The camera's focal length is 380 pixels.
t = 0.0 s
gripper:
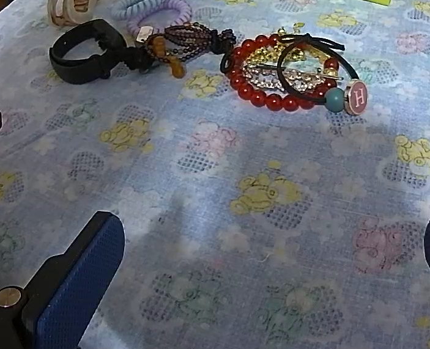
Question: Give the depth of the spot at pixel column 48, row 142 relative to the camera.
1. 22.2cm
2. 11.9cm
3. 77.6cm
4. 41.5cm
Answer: 1.

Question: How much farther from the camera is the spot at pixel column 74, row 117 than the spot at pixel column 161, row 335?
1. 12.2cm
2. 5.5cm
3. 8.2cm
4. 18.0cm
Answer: 3.

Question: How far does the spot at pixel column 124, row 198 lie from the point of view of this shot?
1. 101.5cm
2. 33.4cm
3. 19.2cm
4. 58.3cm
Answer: 3.

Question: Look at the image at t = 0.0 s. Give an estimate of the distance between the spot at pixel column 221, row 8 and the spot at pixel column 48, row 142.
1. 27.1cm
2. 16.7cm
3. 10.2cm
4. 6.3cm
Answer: 2.

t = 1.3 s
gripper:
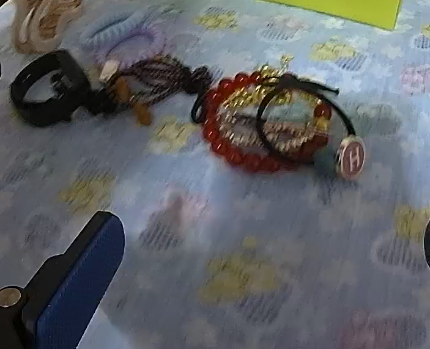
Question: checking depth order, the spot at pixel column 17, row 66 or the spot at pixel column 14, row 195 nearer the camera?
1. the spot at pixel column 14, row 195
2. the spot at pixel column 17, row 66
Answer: 1.

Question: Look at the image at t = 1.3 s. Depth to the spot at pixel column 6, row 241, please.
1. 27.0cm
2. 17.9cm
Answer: 2.

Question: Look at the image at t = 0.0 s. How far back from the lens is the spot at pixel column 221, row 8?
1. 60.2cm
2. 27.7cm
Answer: 2.

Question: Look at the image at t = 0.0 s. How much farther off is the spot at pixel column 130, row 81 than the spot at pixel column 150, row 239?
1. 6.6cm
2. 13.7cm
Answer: 1.

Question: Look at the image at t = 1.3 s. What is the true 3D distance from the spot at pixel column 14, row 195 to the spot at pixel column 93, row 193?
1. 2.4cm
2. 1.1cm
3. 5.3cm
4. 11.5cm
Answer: 3.

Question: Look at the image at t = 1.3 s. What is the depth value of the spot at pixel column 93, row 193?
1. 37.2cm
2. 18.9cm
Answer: 2.

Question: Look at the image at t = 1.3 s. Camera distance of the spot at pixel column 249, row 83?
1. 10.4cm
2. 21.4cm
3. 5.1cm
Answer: 2.

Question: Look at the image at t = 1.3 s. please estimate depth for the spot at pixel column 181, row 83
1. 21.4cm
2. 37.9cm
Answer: 1.

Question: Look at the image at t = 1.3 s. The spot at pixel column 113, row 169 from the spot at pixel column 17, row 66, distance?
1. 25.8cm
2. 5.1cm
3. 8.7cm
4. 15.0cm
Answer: 4.

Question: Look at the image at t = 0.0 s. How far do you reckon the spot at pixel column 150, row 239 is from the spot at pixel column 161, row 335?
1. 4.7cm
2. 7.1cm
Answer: 1.

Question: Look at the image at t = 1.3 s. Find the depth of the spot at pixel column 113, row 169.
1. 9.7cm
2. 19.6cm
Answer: 2.

